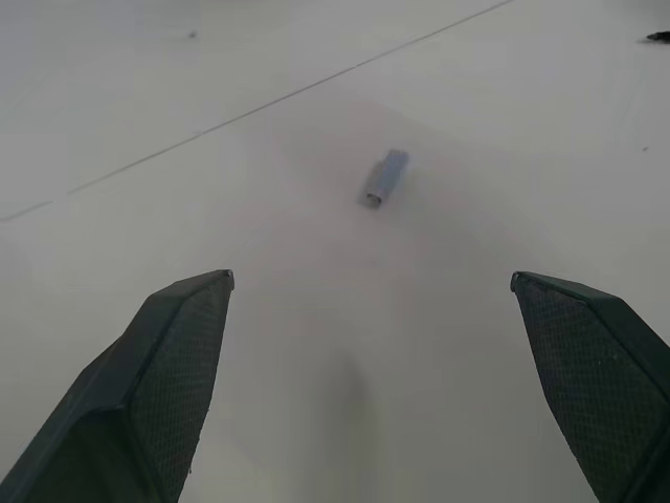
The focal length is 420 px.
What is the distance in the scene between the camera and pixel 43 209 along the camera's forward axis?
20.5 centimetres

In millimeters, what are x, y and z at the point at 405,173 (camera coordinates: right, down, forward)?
(35, -40, 207)

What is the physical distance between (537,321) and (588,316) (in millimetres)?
19

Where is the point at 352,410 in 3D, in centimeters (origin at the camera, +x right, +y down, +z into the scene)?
(0.5, 5.3, 13.8)

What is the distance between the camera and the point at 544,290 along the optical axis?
0.285ft

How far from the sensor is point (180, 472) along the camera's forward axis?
0.068m

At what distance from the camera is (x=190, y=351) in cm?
7.3

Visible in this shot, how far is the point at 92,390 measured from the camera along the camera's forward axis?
0.056 meters

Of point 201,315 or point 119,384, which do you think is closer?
point 119,384

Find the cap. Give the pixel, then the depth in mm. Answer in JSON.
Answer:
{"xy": [383, 179], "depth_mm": 199}

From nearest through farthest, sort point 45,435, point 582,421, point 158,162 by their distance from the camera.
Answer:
1. point 45,435
2. point 582,421
3. point 158,162

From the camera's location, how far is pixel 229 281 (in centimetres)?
9.9

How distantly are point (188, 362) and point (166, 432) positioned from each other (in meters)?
0.012

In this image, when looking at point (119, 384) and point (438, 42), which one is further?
point (438, 42)

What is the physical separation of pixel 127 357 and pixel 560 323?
7.8cm

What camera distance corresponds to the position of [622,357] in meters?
0.063

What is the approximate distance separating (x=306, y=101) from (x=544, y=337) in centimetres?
19.5

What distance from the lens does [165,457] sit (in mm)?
64
